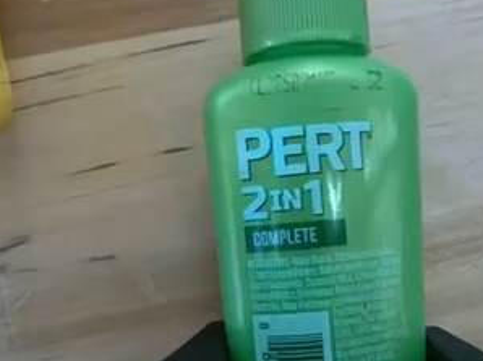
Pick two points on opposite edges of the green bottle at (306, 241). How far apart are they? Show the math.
True size ≈ 3.5 cm
Edge pixels: (217, 245), (421, 237)
Apparent size = √((421 − 217)² + (245 − 237)²) = 204 px
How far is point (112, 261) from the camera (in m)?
0.11
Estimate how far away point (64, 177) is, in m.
0.11
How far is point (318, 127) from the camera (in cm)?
8.2
